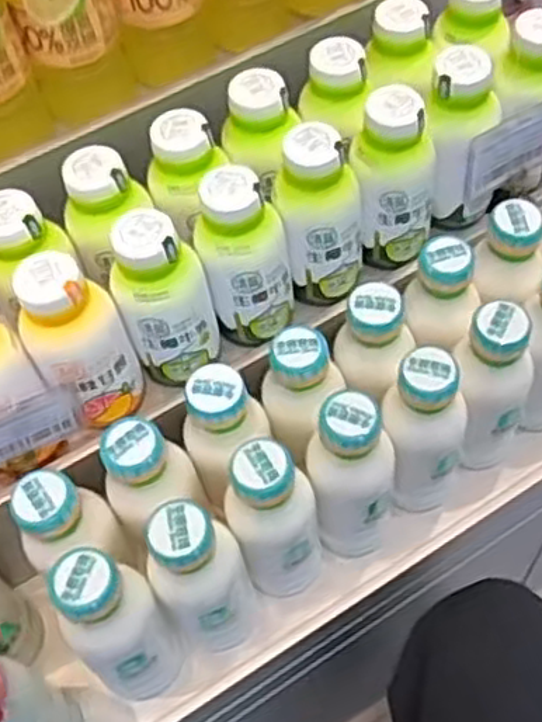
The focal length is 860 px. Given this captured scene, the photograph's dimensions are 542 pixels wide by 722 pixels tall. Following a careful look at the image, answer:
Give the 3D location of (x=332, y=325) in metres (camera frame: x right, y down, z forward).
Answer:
(0.047, -0.027, 0.647)

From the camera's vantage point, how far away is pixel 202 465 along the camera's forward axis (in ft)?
2.048

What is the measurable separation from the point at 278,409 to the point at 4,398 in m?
0.191

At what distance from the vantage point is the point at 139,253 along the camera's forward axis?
0.529 meters

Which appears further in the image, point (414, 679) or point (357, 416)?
point (414, 679)

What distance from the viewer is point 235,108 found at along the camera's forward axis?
23.75 inches

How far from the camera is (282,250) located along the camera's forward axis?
24.09 inches

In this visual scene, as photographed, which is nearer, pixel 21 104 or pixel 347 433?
pixel 347 433

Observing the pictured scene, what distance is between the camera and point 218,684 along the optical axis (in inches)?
25.47

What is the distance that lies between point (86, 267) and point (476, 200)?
302 mm

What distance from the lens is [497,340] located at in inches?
22.69

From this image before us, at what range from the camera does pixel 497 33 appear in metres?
0.643

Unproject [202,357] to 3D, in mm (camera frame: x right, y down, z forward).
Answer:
(-48, -2, 623)

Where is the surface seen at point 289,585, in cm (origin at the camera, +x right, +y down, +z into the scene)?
(1.6, 17.4, 66.8)

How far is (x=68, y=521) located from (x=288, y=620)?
0.208 metres

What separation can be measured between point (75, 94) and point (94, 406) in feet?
0.752

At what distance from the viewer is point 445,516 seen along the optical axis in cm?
69.6

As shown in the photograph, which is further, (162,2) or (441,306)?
(441,306)

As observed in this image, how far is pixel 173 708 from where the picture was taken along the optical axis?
2.085 ft

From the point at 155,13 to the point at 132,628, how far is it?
0.410m

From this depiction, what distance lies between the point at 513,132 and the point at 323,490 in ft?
0.996
